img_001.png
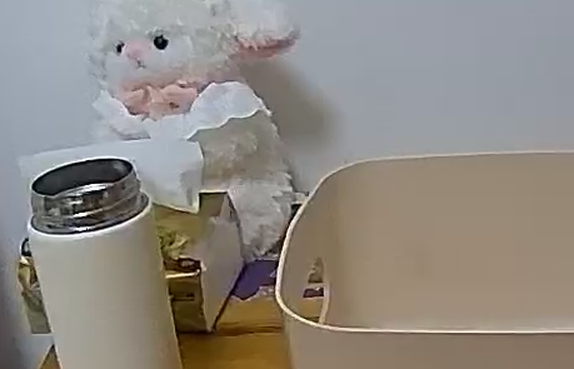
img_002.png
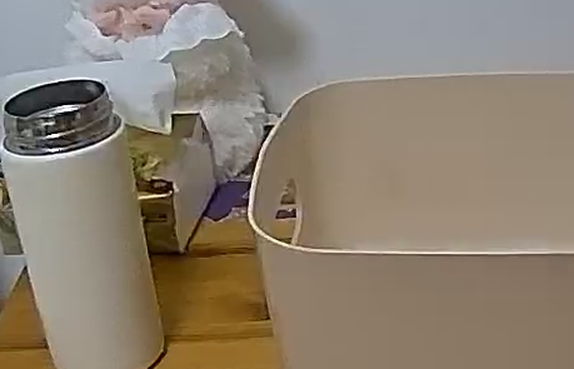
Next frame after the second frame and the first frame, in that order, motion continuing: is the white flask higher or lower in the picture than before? lower
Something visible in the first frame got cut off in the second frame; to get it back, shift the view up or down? up
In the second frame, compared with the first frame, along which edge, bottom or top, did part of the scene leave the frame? top
